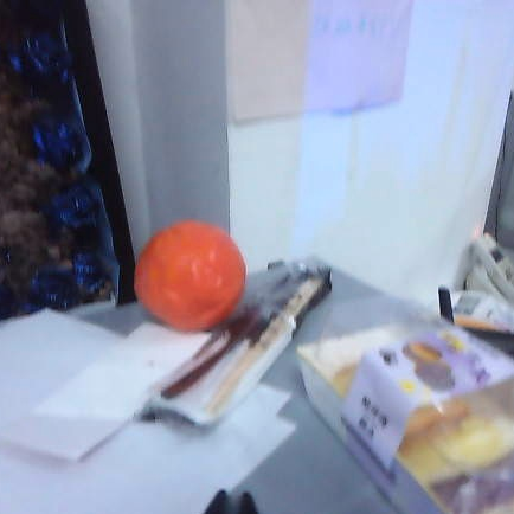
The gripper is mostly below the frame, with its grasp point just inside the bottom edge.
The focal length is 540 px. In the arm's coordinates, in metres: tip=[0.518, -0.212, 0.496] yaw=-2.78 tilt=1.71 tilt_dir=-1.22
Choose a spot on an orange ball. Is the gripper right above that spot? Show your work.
Orange ball: pixel (190, 272)
Spot straight below the gripper: below the picture
Error right in the picture ≈ -0.056 m
Error up in the picture ≈ 0.254 m
Picture right, in the arm's axes = (cos(yaw), sin(yaw)) = (cos(-2.78), sin(-2.78)) = (-0.935, -0.354)
Picture up, in the arm's axes = (-sin(yaw), cos(yaw)) = (0.354, -0.935)
Move = error right · picture right + error up · picture up = -0.056 · (-0.935, -0.354) + 0.254 · (0.354, -0.935) = (0.142, -0.218) m
Target = tip + move = (0.518, -0.212) + (0.142, -0.218) = (0.660, -0.430) m
Distance to move = √(0.142² + (-0.218)²) = 0.260 m
Lined up (within 0.02 m)? 0.260 ≥ 0.02, so no
